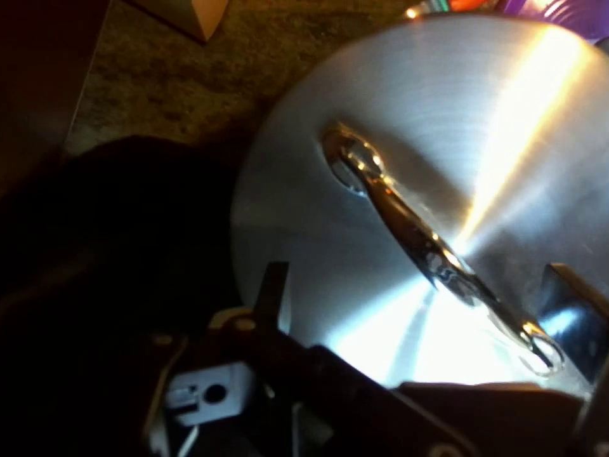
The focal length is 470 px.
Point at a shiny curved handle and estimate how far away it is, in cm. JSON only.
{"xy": [351, 154], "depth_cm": 17.6}
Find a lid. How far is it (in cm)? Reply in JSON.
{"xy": [509, 125], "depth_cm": 17.3}
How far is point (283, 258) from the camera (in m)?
0.201
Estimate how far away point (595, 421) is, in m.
0.075
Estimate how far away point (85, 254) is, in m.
0.306
